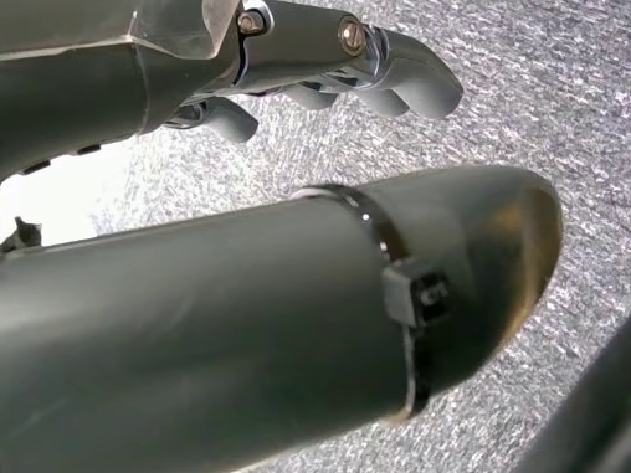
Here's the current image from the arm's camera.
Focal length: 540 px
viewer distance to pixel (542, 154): 0.635 metres
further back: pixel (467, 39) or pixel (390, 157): pixel (390, 157)
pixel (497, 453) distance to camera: 0.705 metres
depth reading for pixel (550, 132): 0.625 metres
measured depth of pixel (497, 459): 0.705 metres
